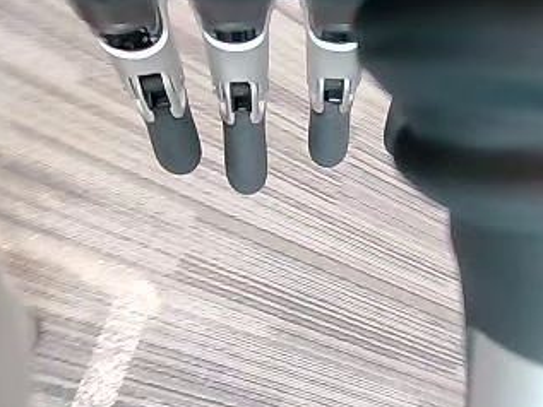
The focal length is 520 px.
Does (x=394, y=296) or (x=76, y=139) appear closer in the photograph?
(x=76, y=139)

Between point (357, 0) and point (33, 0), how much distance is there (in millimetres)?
483

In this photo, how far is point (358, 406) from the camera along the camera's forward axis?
1.799 feet

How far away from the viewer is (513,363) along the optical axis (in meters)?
0.065

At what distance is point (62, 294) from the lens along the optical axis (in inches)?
17.36

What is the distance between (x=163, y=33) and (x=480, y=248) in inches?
3.61

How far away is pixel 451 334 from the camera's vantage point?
2.043 feet

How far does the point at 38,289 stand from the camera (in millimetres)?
433

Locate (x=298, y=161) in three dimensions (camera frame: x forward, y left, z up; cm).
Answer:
(56.9, -3.0, 4.5)

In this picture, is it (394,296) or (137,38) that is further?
(394,296)

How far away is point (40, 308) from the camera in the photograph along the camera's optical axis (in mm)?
432

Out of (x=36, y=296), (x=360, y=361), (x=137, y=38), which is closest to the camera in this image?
(x=137, y=38)

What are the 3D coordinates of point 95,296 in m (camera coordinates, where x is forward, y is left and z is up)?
(0.452, 0.158, -0.083)

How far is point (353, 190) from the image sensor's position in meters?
0.594

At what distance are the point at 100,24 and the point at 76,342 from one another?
1.307ft

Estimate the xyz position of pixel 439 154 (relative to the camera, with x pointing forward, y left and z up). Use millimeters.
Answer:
(60, -19, 6)

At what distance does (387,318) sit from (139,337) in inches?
11.18

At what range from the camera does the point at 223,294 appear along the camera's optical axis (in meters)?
0.504

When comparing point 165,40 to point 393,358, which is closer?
point 165,40

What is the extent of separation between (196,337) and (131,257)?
0.099m

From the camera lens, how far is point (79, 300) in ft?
1.466

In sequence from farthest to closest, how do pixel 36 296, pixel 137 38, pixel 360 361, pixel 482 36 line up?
1. pixel 360 361
2. pixel 36 296
3. pixel 137 38
4. pixel 482 36

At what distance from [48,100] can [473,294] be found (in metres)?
0.466
